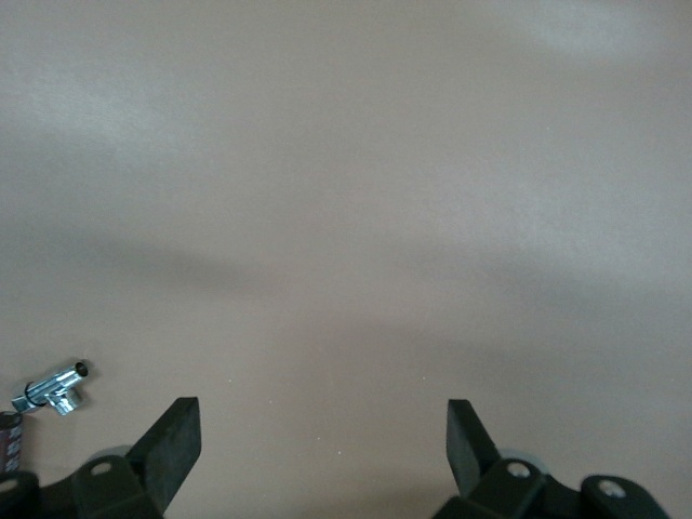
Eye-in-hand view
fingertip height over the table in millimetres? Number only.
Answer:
218
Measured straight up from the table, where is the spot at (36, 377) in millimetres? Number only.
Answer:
0
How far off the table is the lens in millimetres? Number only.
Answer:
370
